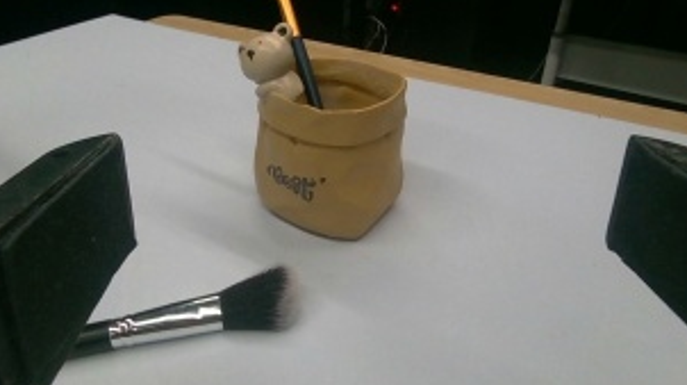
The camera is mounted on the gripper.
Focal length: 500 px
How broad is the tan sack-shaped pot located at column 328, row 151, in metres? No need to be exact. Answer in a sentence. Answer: The physical width of the tan sack-shaped pot located at column 328, row 151 comes out to 0.07 metres.
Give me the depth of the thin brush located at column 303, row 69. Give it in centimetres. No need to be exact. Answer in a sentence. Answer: Measured from the camera, the thin brush located at column 303, row 69 is 26 centimetres away.
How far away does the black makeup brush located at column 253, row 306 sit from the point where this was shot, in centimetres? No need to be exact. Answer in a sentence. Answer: From the viewpoint of this photo, the black makeup brush located at column 253, row 306 is 21 centimetres away.
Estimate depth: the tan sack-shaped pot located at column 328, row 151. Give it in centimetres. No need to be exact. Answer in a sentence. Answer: The tan sack-shaped pot located at column 328, row 151 appears at a camera distance of 24 centimetres.
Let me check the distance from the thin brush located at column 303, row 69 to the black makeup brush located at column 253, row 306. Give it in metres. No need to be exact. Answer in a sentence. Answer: In the real scene, the thin brush located at column 303, row 69 and the black makeup brush located at column 253, row 306 are separated by 0.12 metres, point to point.
